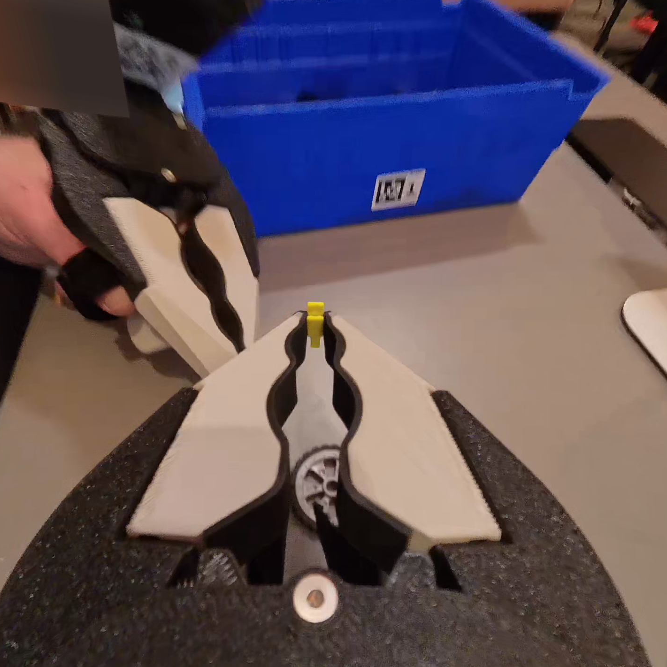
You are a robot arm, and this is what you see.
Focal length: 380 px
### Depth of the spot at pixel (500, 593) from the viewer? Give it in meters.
0.054 meters

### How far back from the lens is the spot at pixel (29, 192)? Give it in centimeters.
17.1 centimeters

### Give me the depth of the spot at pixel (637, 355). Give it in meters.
0.267 meters

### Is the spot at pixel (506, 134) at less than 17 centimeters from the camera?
no

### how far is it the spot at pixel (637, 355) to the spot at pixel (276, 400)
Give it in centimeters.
28.2 centimeters

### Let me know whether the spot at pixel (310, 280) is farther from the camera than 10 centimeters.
yes

